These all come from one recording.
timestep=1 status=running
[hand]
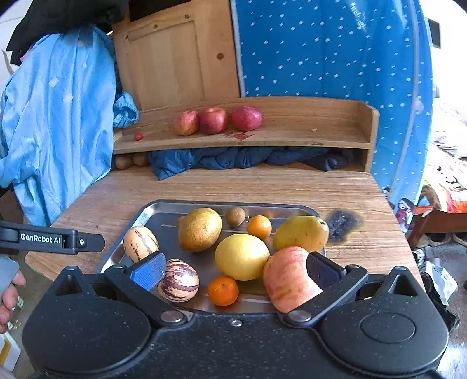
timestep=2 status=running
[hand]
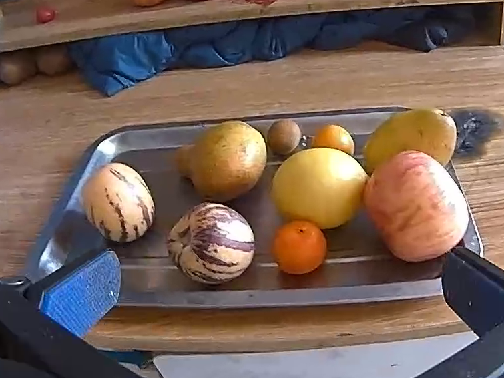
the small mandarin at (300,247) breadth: 3.3 cm.
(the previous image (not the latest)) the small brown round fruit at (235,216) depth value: 31.6 cm.
